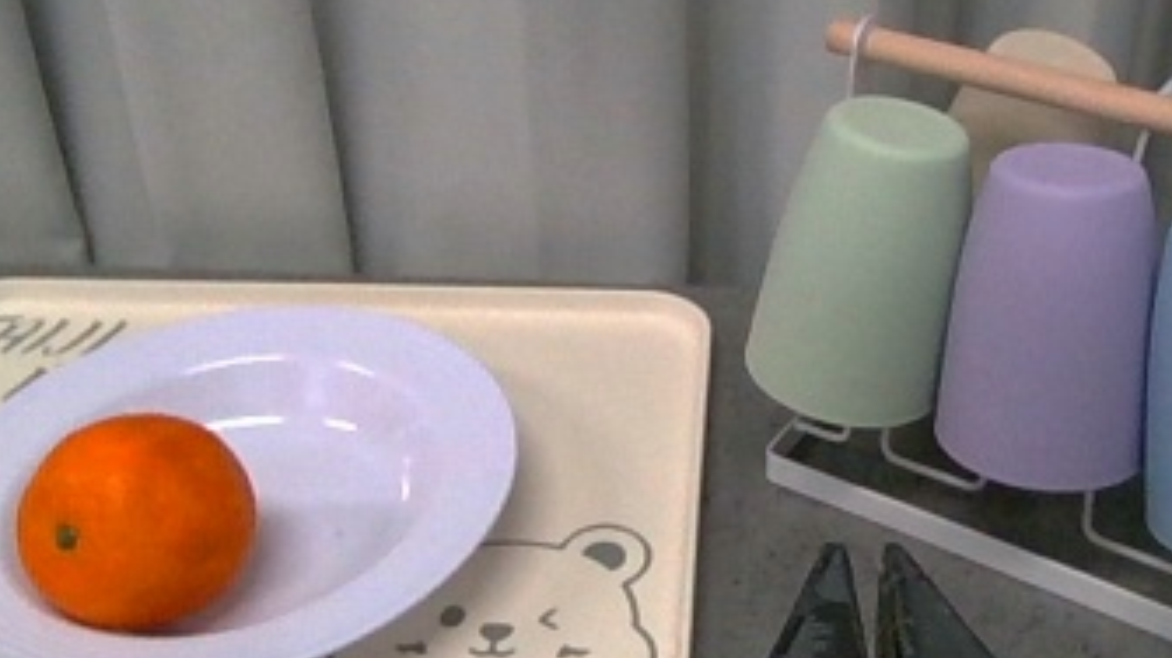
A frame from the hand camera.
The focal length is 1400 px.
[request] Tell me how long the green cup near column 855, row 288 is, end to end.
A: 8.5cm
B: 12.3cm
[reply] B
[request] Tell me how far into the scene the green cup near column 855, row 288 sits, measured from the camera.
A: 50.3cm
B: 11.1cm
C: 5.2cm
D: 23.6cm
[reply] A
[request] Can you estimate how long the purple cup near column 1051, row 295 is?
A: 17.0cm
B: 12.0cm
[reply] B
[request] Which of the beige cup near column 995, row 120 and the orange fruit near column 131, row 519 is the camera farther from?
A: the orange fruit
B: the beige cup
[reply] B
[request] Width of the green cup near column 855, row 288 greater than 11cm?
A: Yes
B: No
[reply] B
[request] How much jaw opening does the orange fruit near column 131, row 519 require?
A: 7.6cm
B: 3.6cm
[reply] A
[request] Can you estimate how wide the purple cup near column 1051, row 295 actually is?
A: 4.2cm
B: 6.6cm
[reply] B
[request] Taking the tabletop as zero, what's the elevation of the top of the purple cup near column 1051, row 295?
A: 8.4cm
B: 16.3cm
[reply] B
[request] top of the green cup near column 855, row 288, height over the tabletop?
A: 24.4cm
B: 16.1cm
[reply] B
